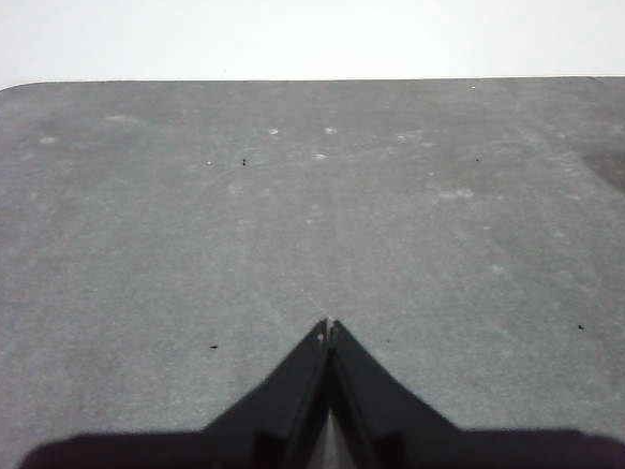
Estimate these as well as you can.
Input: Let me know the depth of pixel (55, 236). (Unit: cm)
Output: 36.8 cm from the camera.
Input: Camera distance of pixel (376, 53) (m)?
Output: 0.687 m, roughly.
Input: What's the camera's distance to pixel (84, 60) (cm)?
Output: Pixel (84, 60) sits about 67.4 cm away.
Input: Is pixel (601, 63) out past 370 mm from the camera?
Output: Yes.
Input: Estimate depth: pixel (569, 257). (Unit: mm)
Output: It's 347 mm away.
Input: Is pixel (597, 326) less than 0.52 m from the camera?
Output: Yes.
